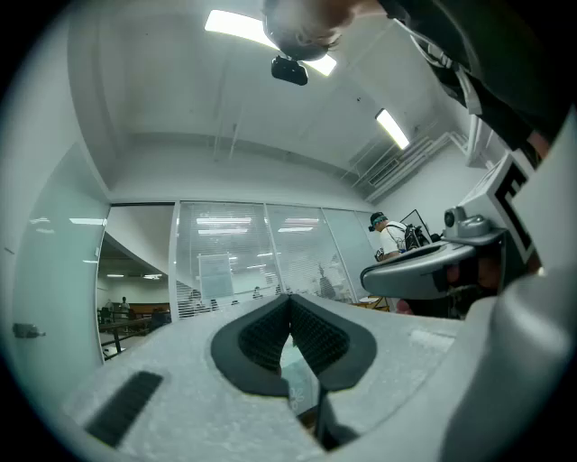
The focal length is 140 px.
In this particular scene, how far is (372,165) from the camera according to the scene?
9.186 feet

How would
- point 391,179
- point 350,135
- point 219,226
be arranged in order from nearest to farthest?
point 219,226 → point 350,135 → point 391,179

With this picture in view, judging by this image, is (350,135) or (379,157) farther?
(379,157)

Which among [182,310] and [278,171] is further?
[278,171]

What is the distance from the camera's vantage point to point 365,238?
269.3 cm

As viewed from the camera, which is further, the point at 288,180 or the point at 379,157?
the point at 379,157

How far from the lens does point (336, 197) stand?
2.86 m

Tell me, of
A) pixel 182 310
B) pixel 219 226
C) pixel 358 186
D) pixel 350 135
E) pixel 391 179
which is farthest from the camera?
pixel 358 186

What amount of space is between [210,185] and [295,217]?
1263 mm

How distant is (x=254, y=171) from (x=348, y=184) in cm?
263.6

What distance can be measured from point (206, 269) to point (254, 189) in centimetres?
125.3

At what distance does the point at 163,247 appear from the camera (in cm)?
119.0

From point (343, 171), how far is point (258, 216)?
2.73 metres

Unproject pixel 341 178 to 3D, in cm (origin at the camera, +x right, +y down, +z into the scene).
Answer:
(132.6, -129.1, 327.7)

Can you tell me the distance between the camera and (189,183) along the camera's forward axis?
4.832 ft

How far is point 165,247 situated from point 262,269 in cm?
113.0

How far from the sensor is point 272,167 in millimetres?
2342

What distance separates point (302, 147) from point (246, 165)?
3.531ft

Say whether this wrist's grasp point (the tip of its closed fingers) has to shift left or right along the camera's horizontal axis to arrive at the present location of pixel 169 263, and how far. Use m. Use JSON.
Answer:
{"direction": "left", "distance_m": 1.136}

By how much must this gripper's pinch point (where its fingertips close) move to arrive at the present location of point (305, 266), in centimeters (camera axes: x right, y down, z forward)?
(19.3, 43.7, 160.0)

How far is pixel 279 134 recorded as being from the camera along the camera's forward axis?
6.470 feet

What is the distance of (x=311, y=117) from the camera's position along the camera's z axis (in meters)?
1.81

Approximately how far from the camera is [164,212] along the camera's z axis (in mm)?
1296

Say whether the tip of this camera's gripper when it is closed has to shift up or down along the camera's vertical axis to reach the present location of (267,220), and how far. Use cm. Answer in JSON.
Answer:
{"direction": "up", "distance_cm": 15.6}

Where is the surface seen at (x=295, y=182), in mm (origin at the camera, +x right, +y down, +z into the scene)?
(105, -834, 2420)

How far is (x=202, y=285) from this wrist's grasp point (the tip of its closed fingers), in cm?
140.3

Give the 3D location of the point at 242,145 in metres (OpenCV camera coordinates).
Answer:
(-0.821, -1.435, 2.094)
